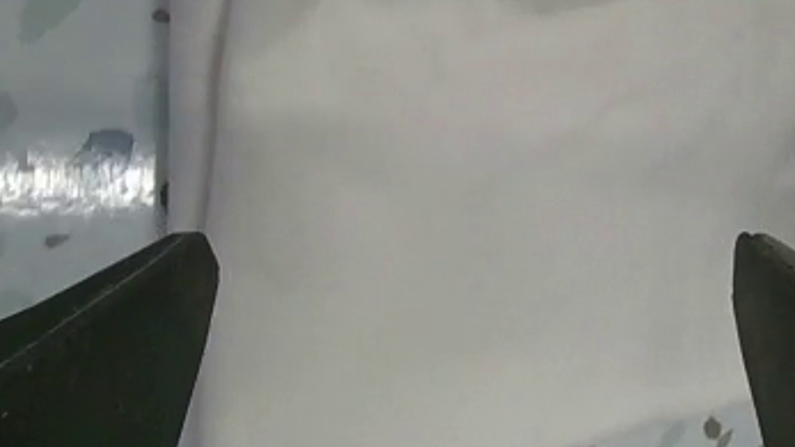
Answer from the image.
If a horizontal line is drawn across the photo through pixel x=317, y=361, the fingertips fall above it.
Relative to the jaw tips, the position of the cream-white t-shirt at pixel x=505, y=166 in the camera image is higher.
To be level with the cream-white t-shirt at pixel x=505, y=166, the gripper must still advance 3.3 inches.
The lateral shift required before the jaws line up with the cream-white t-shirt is 0.2 inches to the right.
